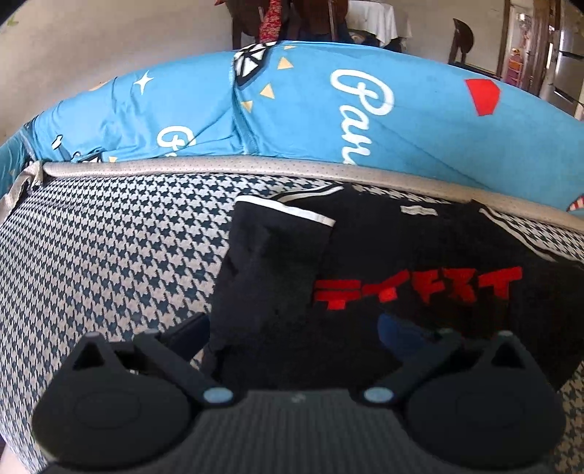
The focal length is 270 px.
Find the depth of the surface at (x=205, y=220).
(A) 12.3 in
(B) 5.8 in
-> (A) 12.3 in
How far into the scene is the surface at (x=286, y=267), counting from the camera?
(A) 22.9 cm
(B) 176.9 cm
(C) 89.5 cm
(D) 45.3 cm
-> (A) 22.9 cm
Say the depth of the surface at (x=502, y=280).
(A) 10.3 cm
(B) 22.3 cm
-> (B) 22.3 cm
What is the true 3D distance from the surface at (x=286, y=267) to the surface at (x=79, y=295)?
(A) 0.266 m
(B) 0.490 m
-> (A) 0.266 m
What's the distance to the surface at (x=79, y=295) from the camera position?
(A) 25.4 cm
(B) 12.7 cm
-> (A) 25.4 cm
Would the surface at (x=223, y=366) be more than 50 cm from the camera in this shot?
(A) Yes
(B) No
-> (B) No
